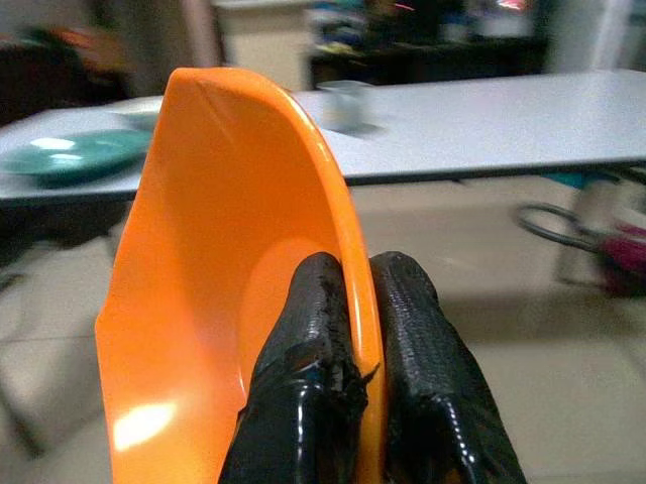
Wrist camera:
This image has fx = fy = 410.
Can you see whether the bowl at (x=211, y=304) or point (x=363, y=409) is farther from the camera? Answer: the bowl at (x=211, y=304)
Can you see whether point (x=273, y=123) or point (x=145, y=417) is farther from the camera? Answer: point (x=145, y=417)
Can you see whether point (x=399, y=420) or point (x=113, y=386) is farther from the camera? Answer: point (x=113, y=386)
